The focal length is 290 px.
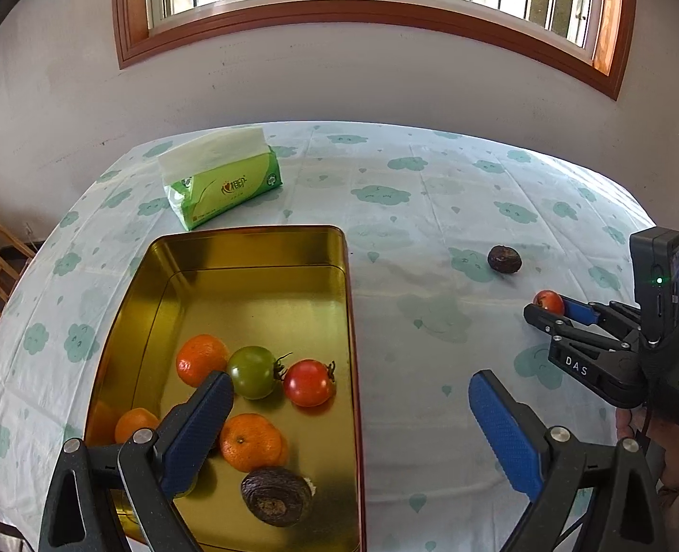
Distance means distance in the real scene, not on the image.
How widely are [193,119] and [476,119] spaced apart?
2.715 feet

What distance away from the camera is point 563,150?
0.673 m

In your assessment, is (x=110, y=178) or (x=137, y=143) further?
(x=137, y=143)

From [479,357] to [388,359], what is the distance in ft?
0.250

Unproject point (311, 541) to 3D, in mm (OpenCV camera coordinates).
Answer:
(-20, 162, 125)

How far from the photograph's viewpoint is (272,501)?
125 mm

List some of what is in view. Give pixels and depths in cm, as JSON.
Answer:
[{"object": "green tissue pack", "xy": [222, 182], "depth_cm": 30.3}, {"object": "gold tin", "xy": [253, 247], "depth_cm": 24.9}, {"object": "green tomato", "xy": [253, 371], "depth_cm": 17.3}, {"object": "dark fruit", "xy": [276, 495], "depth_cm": 12.5}, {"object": "red tomato", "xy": [309, 382], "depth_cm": 17.4}]

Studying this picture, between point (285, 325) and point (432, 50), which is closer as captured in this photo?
point (285, 325)

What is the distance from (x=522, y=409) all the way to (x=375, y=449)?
0.124 m

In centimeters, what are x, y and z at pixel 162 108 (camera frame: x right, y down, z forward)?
(-55.6, -52.9, 68.7)

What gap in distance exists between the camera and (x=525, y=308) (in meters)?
0.229

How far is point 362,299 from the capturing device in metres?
0.249

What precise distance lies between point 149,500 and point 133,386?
0.638ft

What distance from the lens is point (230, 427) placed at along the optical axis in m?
0.150

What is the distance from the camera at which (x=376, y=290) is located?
256 millimetres

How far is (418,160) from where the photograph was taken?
1.392ft

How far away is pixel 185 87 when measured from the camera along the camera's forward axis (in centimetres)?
64.5

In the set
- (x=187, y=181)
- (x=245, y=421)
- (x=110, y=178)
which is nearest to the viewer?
(x=245, y=421)
